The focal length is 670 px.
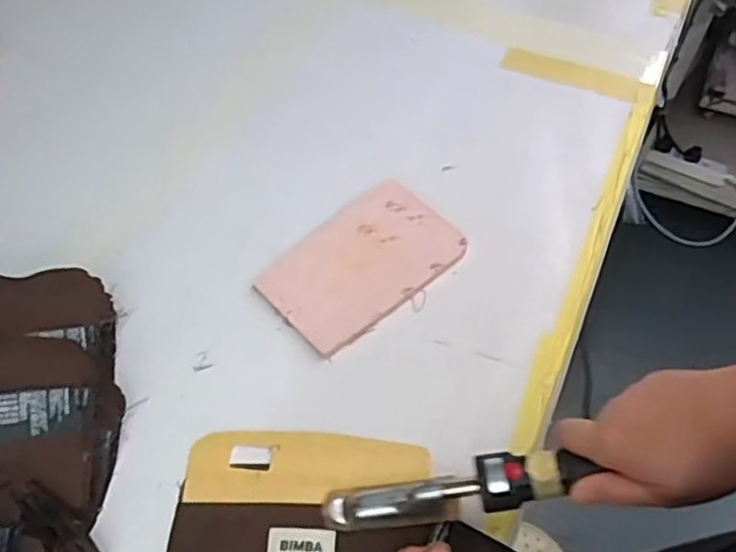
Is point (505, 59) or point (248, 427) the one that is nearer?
point (248, 427)

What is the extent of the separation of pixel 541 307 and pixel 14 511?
44.4 centimetres

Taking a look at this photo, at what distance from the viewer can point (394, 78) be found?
0.75 metres

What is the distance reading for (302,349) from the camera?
1.905 feet

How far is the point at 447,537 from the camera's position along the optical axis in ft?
1.59

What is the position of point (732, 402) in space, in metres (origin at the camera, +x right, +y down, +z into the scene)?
(0.208, 0.072, 0.380)

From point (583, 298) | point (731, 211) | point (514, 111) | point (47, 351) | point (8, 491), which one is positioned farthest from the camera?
point (731, 211)

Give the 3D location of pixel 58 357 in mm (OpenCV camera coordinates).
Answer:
(-239, 63, 516)

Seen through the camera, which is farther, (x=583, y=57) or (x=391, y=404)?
(x=583, y=57)

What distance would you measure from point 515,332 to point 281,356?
0.673ft

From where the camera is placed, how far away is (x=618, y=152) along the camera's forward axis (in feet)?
2.27

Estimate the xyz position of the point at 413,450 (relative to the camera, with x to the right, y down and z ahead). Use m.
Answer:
(0.036, 0.139, 0.529)

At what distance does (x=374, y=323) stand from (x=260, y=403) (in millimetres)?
120

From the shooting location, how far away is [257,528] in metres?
0.50

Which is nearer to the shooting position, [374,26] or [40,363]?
[40,363]

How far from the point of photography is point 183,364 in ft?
1.90

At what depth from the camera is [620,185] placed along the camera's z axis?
2.220ft

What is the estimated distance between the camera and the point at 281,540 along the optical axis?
49.3cm

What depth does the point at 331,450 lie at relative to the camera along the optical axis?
532mm

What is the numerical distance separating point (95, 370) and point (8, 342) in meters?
0.07

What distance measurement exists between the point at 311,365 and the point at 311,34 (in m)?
0.39

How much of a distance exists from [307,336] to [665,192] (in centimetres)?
117.9

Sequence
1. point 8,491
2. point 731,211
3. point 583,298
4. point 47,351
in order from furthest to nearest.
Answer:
1. point 731,211
2. point 583,298
3. point 47,351
4. point 8,491
